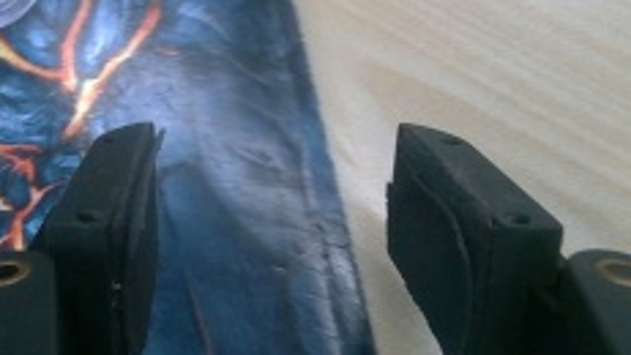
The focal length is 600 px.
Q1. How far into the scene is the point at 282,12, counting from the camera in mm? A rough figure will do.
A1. 128mm

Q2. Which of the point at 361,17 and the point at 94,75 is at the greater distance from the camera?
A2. the point at 361,17

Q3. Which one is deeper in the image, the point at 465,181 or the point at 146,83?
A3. the point at 146,83

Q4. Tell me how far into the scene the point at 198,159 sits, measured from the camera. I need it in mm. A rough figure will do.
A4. 108mm

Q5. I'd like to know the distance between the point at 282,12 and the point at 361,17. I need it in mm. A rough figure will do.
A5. 28mm

